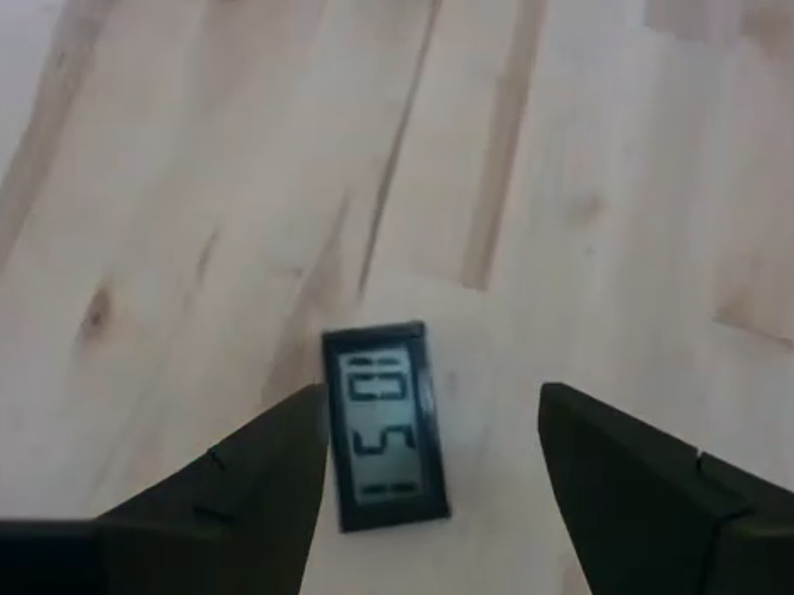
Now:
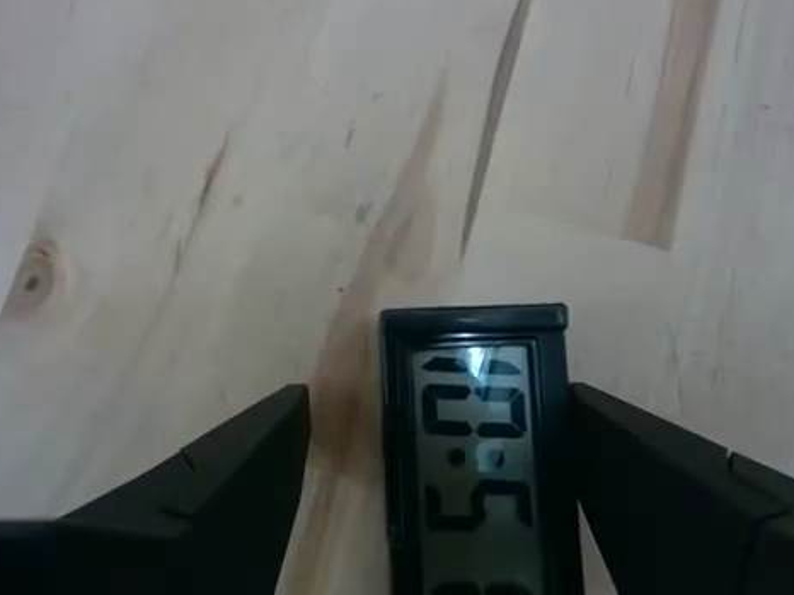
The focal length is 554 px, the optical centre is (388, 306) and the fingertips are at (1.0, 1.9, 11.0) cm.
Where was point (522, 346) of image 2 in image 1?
[401, 347]
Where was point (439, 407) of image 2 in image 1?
[357, 385]
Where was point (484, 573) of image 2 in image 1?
[389, 478]
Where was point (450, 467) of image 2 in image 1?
[366, 419]
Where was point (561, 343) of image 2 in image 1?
[422, 344]
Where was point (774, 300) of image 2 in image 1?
[552, 323]
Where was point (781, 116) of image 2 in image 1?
[556, 208]
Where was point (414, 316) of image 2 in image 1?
[338, 333]
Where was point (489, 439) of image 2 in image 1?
[388, 402]
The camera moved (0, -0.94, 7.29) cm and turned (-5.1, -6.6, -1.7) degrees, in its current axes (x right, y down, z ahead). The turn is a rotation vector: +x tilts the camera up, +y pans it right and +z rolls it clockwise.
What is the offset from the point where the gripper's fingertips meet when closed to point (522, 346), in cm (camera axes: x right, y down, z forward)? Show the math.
In image 1: (401, 347)
Lens distortion: small
Corrected for the turn = (401, 347) rotated by (5.1, 6.6, 1.7) degrees = (465, 299)
Disparity in x = 465 - 522 = -57 px
Pixels from centre = 465 - 388 = 77 px
Depth = (focal length * move right - pixels from centre * move ahead) / disparity = (554 * 0 - 77 * 7.29) / (-57) = (0 - 561.33) / (-57) = -561.33 / (-57) = 9.8 cm
Right of the camera = (x - centre x) * depth / focal length = (522 - 388) * 9.8 / 554 = 2.4 cm
Down from the camera = (y - centre y) * depth / focal length = (346 - 306) * 9.8 / 554 = 0.7 cm
From the fingertips = (right, down, depth) - fingertips = (2.4, 0.7, 9.8) - (1.0, 1.9, 11.0) = (1.4, -1.2, -1.2) cm
Would closing now pinch that exact spot? maybe
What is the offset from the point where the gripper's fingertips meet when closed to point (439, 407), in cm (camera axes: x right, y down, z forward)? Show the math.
In image 1: (357, 385)
Lens distortion: small
Corrected for the turn = (357, 385) rotated by (5.1, 6.6, 1.7) degrees = (419, 335)
Disparity in y = 335 - 407 = -72 px
Pixels from centre = 335 - 306 = 29 px
Depth = (focal length * move down - pixels from centre * move ahead) / disparity = (554 * (-0.94) - 29 * 7.29) / (-72) = (-520.76 - 211.41) / (-72) = -732.17 / (-72) = 10.2 cm
Right of the camera = (x - centre x) * depth / focal length = (439 - 388) * 10.2 / 554 = 0.9 cm
Down from the camera = (y - centre y) * depth / focal length = (407 - 306) * 10.2 / 554 = 1.9 cm
From the fingertips = (right, down, depth) - fingertips = (0.9, 1.9, 10.2) - (1.0, 1.9, 11.0) = (-0.1, 0.0, -0.8) cm
Would closing now pinch that exact spot? yes
